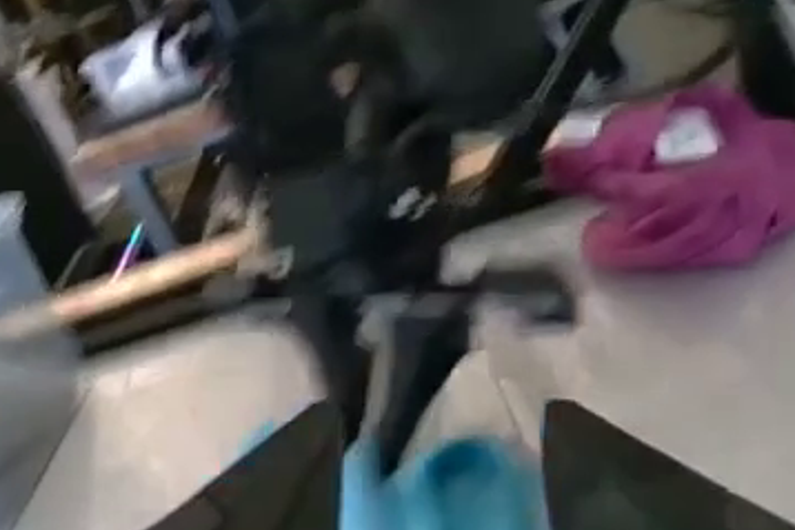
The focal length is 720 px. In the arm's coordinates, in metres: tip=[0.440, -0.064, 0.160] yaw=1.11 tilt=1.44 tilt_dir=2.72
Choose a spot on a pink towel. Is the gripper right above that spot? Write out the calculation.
Pink towel: at (698, 213)
Going straight down, the gripper lands: below the image
Offset right in the image ≈ 0.135 m
Offset up in the image ≈ 0.293 m
Image right, in the arm's axes = (cos(yaw), sin(yaw)) = (cos(1.11), sin(1.11)) = (0.445, 0.896)
Image up, in the arm's axes = (-sin(yaw), cos(yaw)) = (-0.896, 0.445)
Move = offset right * image right + offset up * image up = 0.135 * (0.445, 0.896) + 0.293 * (-0.896, 0.445) = (-0.202, 0.251) m
Target = tip + move = (0.440, -0.064) + (-0.202, 0.251) = (0.238, 0.187) m
Length of the move = sqrt((-0.202)^2 + 0.251^2) = 0.322 m
Lined up (within 0.02 m)? 0.322 >= 0.02, so no
